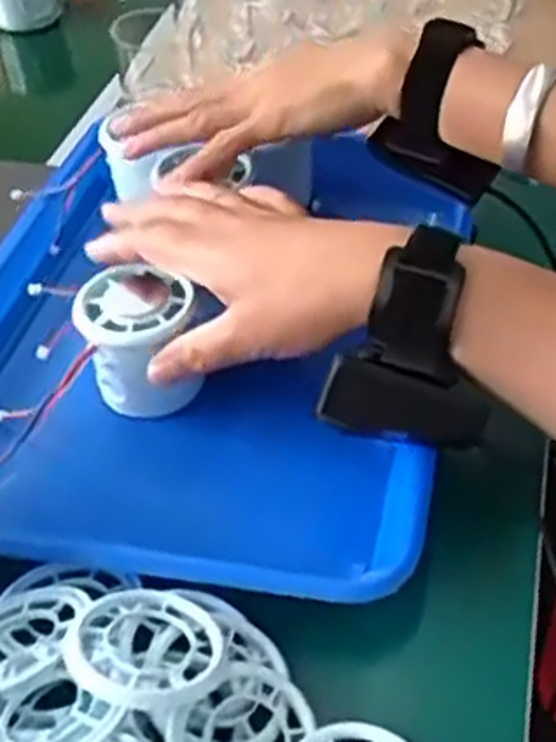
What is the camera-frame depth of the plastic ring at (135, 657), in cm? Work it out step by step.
Edges: (62, 650), (226, 650)
Actual size parallel to the image plane ≈ 5.9 cm
Apparent size = 226 − 62 = 164 px
Focal length ≈ 990 px
Depth = focal length × actual size ÷ apparent size = 990 × 5.9 ÷ 164 = 35.6 cm
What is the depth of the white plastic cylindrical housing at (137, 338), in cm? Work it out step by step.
Edges: (139, 266), (139, 420)
Actual size parallel to the image plane ≈ 7.5 cm
Apparent size = 420 − 266 = 154 px
Depth = focal length × actual size ÷ apparent size = 990 × 7.5 ÷ 154 = 48.2 cm
